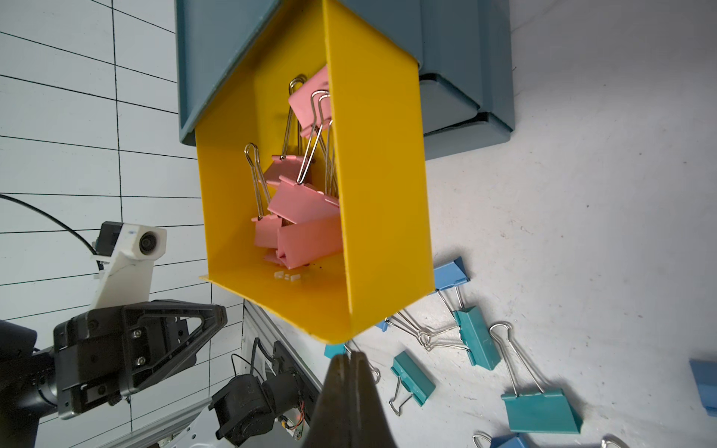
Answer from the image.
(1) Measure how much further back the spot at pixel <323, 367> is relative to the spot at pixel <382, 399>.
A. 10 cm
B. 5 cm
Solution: A. 10 cm
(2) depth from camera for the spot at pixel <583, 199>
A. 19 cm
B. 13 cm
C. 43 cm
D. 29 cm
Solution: A. 19 cm
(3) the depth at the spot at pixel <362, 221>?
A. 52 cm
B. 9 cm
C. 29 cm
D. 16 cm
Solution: B. 9 cm
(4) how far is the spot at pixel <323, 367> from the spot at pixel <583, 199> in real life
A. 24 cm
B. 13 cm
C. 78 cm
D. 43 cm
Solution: D. 43 cm
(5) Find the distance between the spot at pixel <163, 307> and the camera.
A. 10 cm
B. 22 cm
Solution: B. 22 cm
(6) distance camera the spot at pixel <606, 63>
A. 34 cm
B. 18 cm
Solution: B. 18 cm
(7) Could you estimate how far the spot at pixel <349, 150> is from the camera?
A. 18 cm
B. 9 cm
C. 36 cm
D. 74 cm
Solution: B. 9 cm
